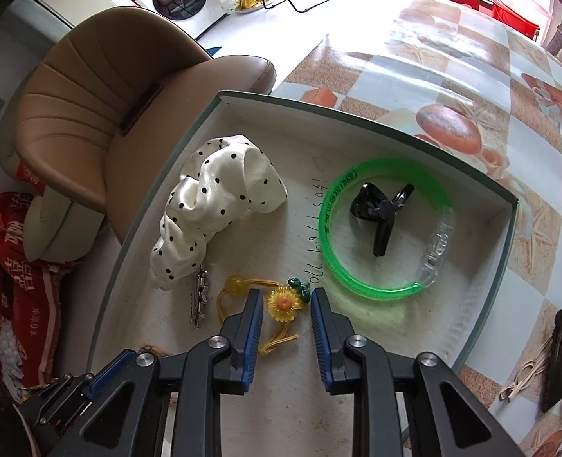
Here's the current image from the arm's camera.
What depth does the camera see the spot at <187, 45> at (centimetres)? Tell me briefly.
Roughly 44.2 centimeters from the viewpoint.
How distant is the spot at <204, 228> from the spot at <174, 199> (centimetres)? Tell me briefly.
Somewhere around 2.0 centimeters.
Which of the spot at <168, 43> and the spot at <341, 392> is the camera farther from? Answer in a sentence.
The spot at <168, 43> is deeper.
what depth is the spot at <174, 199> at
Use centimetres. Answer in a sentence.
The camera is 10.2 centimeters from the spot at <174, 199>.
For this image, is the spot at <332, 415> less than 5 centimeters away from the camera? Return a boolean.
false
Which is at a greater distance from the camera, the spot at <252, 355> or the spot at <204, 228>? Tell me briefly.
Probably the spot at <204, 228>.
The spot at <187, 45> is how far from the spot at <341, 392> (centimetres)? Tell me briefly.
Straight line: 69.0 centimeters.
